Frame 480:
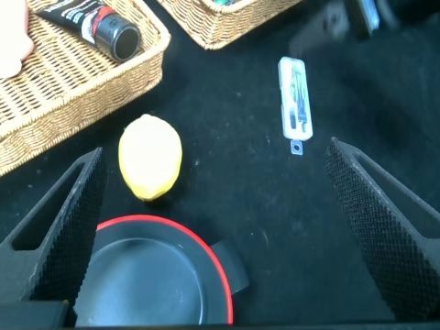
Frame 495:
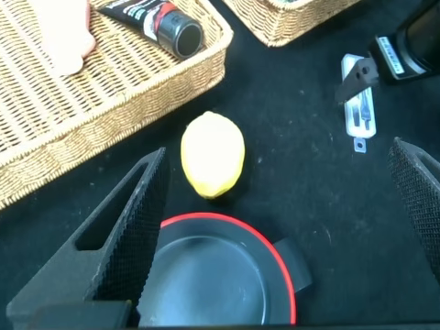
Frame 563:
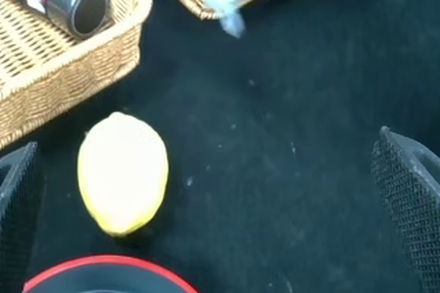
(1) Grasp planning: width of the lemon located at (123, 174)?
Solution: 6.7 cm
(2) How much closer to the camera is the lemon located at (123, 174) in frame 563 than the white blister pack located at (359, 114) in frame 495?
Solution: 9.2 cm
